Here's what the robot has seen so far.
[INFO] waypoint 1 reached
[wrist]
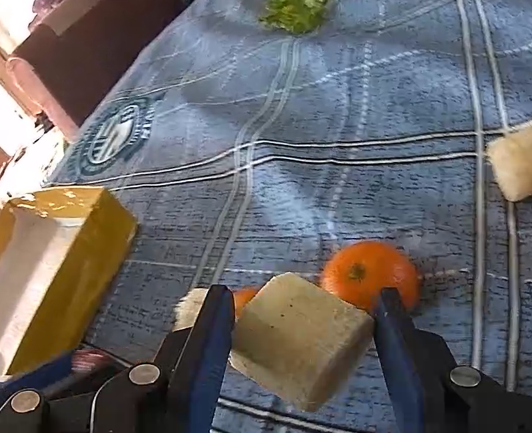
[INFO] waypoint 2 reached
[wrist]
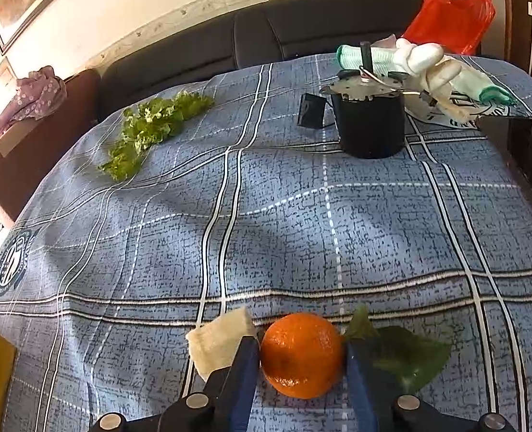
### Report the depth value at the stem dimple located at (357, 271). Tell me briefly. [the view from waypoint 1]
Maybe 15.1cm.

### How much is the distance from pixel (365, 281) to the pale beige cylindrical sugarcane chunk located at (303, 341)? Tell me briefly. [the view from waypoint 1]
Estimated: 4.9cm.

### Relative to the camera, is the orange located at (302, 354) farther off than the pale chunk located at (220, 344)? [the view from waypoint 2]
no

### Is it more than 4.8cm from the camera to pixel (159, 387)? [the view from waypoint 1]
yes

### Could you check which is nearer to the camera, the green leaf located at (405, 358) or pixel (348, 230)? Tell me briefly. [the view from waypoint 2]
That's the green leaf located at (405, 358).

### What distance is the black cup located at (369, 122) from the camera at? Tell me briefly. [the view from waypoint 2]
Depth: 20.3cm.

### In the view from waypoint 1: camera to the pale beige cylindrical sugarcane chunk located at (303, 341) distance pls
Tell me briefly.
About 10.8cm from the camera.

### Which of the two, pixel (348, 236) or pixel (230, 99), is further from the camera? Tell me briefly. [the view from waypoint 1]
Pixel (230, 99) sits farther back.

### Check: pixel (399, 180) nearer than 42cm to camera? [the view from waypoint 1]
yes

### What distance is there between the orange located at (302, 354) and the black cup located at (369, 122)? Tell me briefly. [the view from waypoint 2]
About 17.1cm, straight-line.

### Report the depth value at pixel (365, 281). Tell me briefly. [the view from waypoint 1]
Depth: 14.8cm.

